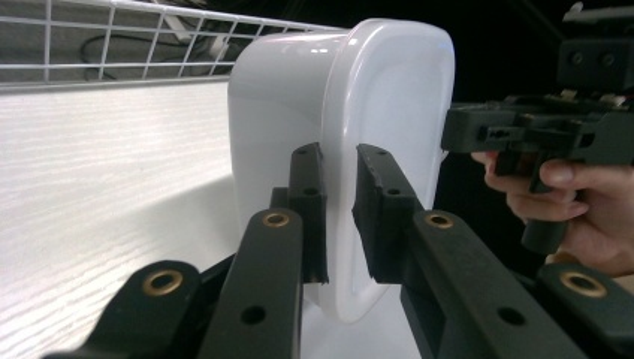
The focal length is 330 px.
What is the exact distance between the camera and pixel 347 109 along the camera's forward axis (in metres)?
0.11

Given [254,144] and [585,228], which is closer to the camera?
[254,144]

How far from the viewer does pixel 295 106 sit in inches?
5.36

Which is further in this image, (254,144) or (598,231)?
(598,231)

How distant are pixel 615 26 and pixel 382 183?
0.725 ft

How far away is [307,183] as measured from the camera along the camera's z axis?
0.286ft

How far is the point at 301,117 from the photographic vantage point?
13.5cm

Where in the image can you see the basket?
(112, 45)

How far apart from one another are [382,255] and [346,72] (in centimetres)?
6.4

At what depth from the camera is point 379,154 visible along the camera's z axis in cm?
10.3

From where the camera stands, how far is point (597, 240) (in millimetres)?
235

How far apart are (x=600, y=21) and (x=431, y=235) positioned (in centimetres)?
23.2

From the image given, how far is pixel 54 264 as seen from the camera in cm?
28.1

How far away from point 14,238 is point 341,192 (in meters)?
0.31

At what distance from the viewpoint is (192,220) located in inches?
14.81

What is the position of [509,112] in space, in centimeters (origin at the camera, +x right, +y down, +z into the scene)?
(11.0, -3.8, 18.5)

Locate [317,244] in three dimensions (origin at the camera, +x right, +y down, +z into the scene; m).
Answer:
(0.000, 0.017, 0.084)
